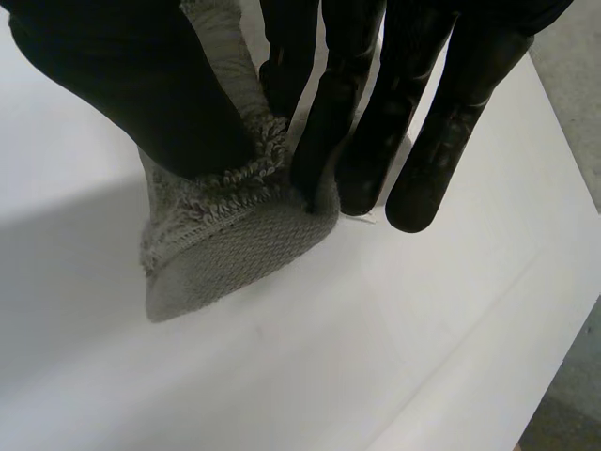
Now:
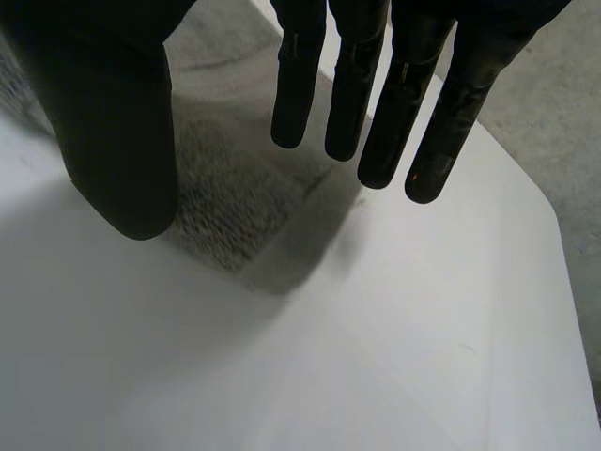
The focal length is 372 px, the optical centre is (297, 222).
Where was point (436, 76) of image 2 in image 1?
[551, 109]
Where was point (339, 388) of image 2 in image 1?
[355, 316]
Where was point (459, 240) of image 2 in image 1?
[481, 263]
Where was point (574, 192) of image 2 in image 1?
out of view
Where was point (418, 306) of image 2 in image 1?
[423, 294]
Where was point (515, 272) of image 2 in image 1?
[521, 301]
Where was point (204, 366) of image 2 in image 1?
[297, 281]
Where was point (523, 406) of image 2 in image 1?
[469, 379]
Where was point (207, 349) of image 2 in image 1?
[300, 274]
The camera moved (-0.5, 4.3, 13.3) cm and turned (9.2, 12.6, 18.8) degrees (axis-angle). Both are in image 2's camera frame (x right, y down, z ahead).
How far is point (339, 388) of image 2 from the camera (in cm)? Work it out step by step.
Same point in image 1: (355, 316)
Lens distortion: small
Without the rotation = (355, 316) rotated by (-9.2, -12.6, -18.8) degrees = (313, 368)
Parallax in x = 313 − 339 = -26 px
Pixels from centre = 313 − 297 = 16 px
Depth = (focal length × move right − pixels from centre × move ahead) / parallax = (372 × (-0.5) − 16 × 13.3) / (-26) = (-186 − 212.8) / (-26) = -398.8 / (-26) = 15.3 cm
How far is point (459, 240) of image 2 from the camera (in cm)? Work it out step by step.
Same point in image 1: (481, 263)
Lens distortion: small
Without the rotation = (481, 263) rotated by (-9.2, -12.6, -18.8) degrees = (404, 273)
Parallax in x = 404 − 459 = -55 px
Pixels from centre = 404 − 297 = 107 px
Depth = (focal length × move right − pixels from centre × move ahead) / parallax = (372 × (-0.5) − 107 × 13.3) / (-55) = (-186 − 1423.1) / (-55) = -1609.1 / (-55) = 29.3 cm
